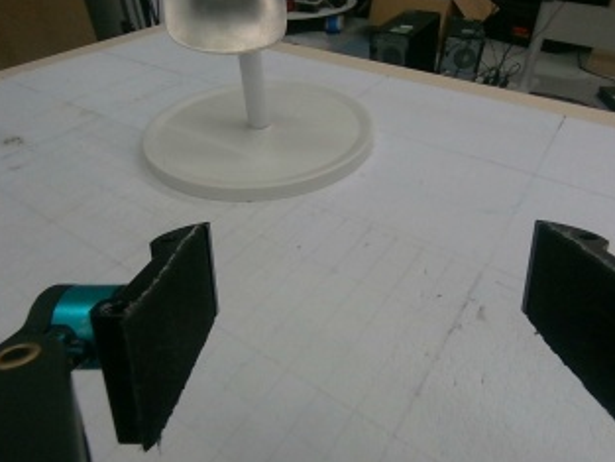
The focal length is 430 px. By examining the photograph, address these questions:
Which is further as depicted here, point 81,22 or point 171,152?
point 81,22

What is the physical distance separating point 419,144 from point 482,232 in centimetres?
12.5

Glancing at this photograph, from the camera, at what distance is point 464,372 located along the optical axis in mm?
208

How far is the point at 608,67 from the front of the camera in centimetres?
220.1

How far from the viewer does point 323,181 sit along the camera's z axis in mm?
332

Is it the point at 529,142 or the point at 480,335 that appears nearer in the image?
the point at 480,335

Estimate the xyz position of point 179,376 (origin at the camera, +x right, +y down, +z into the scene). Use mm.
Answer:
(-24, 28, 83)

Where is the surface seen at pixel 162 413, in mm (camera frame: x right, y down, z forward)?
(-25, 32, 75)

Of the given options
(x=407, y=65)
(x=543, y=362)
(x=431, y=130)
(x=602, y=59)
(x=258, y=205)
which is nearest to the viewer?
(x=543, y=362)

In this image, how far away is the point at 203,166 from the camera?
1.132ft

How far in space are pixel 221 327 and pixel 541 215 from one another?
233 millimetres

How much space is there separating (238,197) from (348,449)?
19.6 centimetres

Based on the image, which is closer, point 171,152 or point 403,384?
point 403,384

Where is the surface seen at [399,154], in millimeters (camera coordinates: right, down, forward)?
(81, -67, 371)

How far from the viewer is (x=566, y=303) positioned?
0.085 meters

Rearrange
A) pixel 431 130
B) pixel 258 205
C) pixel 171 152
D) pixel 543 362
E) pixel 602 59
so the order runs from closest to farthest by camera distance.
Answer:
pixel 543 362 < pixel 258 205 < pixel 171 152 < pixel 431 130 < pixel 602 59

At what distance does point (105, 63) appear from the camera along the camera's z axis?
0.573 meters

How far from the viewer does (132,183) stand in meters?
0.348

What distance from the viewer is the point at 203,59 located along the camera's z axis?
574 mm

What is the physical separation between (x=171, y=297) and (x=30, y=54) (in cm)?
202.1

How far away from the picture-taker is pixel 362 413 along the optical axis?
0.195 m

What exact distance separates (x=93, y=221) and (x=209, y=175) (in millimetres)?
88

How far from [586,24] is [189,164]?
6.460 ft
